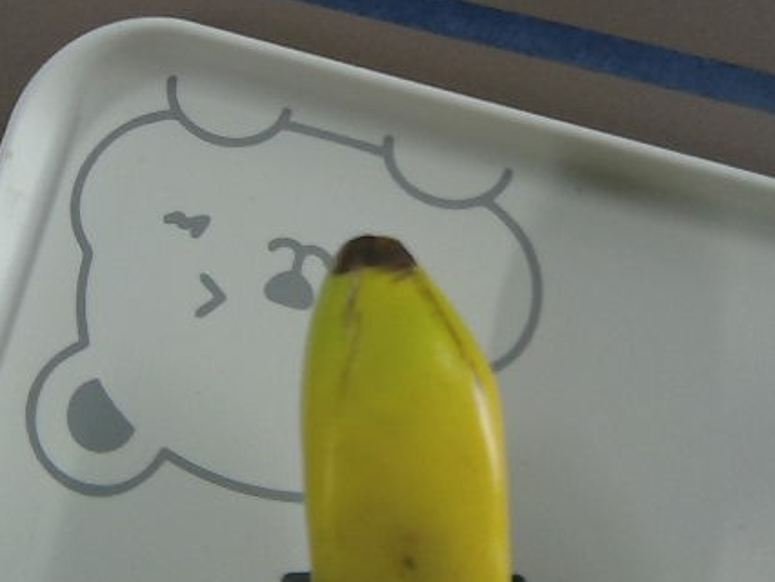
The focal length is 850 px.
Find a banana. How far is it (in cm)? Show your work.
Pixel: (404, 457)
Edge pixels: (303, 426), (501, 416)
Size in the image = √((501 - 303)² + (426 - 416)²) = 198 px
Real size ≈ 3.1 cm
Depth = focal length · real size / size in the image = 850 · 3.1 / 198 = 13.3 cm
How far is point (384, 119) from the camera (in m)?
0.202
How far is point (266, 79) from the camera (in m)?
0.204
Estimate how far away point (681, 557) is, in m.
0.185
